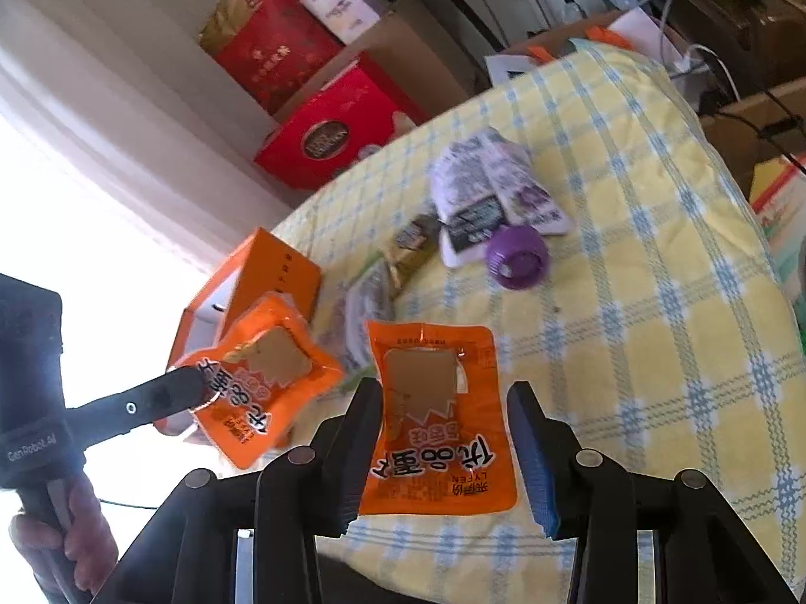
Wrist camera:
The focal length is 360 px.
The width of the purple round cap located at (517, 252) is 0.030m.
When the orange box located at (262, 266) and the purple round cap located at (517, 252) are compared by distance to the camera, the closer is the purple round cap.
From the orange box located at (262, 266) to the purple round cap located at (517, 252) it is 0.211m.
